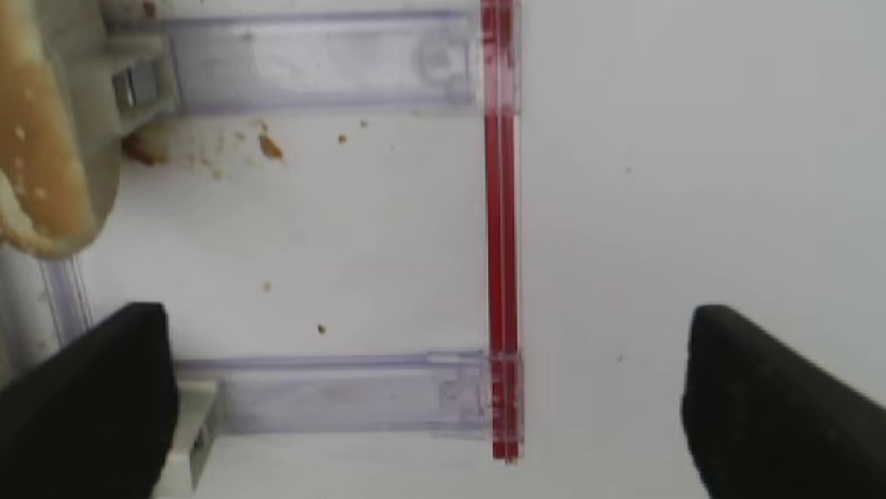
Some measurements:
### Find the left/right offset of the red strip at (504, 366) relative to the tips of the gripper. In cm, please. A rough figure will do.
3 centimeters right

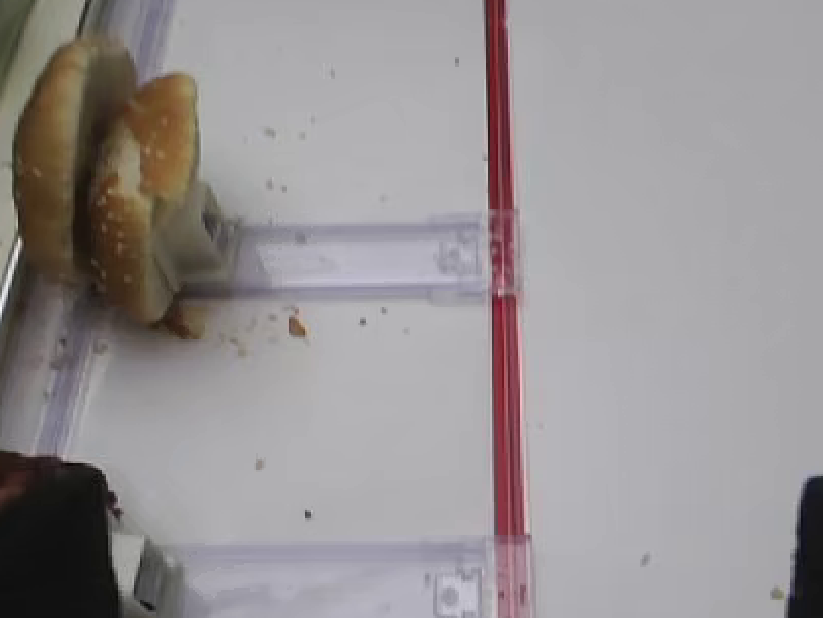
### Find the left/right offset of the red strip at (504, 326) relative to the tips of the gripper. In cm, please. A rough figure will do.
2 centimeters right

